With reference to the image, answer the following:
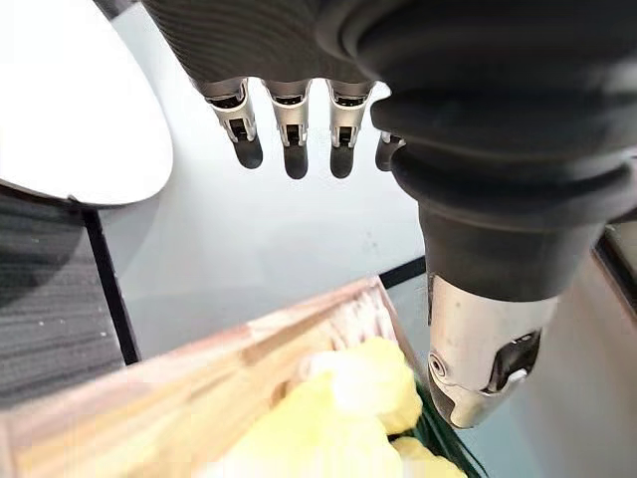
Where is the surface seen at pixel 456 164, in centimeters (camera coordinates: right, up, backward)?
(2.7, 1.7, -6.3)

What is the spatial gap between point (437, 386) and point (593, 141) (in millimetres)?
102

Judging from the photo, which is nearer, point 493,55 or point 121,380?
point 493,55

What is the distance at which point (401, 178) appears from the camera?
0.077 m

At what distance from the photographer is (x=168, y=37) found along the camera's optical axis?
0.079 m

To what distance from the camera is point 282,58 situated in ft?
0.263

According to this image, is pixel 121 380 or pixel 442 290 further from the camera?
pixel 121 380

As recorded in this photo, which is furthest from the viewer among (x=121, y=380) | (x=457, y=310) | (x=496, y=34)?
(x=121, y=380)

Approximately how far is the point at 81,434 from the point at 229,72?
0.186 metres

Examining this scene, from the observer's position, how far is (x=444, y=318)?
0.098m

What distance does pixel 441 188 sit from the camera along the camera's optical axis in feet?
0.216

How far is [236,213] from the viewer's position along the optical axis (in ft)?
2.544

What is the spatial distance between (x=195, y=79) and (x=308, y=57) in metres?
0.039

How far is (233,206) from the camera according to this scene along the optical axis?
30.75 inches

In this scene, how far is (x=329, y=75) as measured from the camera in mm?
87

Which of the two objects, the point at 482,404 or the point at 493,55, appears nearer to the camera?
the point at 493,55

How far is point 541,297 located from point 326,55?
8.3 cm

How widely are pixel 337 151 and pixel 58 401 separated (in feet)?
0.646

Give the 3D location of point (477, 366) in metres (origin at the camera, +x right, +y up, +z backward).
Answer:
(0.049, -0.039, -0.099)

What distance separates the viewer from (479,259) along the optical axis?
2.94 inches

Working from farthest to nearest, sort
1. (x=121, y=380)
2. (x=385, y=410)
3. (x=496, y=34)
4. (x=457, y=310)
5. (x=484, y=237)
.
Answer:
(x=385, y=410)
(x=121, y=380)
(x=457, y=310)
(x=484, y=237)
(x=496, y=34)

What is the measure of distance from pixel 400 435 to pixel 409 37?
1.373 ft

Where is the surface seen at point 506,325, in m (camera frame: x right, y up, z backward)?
(0.050, -0.022, -0.085)
